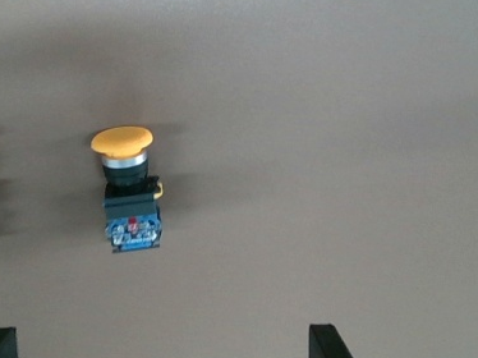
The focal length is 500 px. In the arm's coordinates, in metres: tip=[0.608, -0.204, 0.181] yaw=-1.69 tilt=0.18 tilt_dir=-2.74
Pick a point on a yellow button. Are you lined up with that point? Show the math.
Yellow button: pixel (127, 184)
Spot straight below the gripper: (152, 167)
Offset right in the picture ≈ -0.017 m
Offset up in the picture ≈ -0.003 m
Picture right, in the arm's axes = (cos(yaw), sin(yaw)) = (cos(-1.69), sin(-1.69)) = (-0.119, -0.993)
Picture up, in the arm's axes = (-sin(yaw), cos(yaw)) = (0.993, -0.119)
Move = offset right × picture right + offset up × picture up = -0.017 × (-0.119, -0.993) + (-0.003) × (0.993, -0.119) = (-0.001, 0.017) m
New position = tip + move = (0.608, -0.204) + (-0.001, 0.017) = (0.607, -0.187) m
Length of the move = √((-0.001)² + 0.017²) = 0.017 m
Lined up (within 0.02 m)? 0.017 < 0.02, so yes
